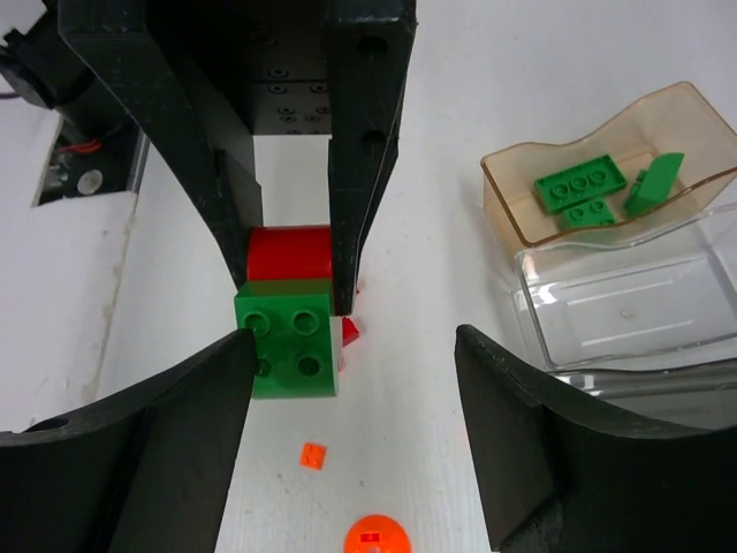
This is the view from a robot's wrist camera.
[request] Starting a slow upward pan at the bottom of the picture, which would a viewer see before the other: the small orange brick at (x=313, y=454) or the green brick at (x=288, y=313)?
Options: the small orange brick | the green brick
[reply] the small orange brick
[request] If the image is covered over from the top downward, is the small orange brick at (x=313, y=454) hidden before the green brick at (x=288, y=313)?
Options: no | yes
[reply] no
[request] Were both items moved onto the same ray from the camera without changing their distances, which would be the occluder, the green brick at (x=288, y=313) or the small orange brick at (x=313, y=454)?
Options: the green brick | the small orange brick
[reply] the green brick
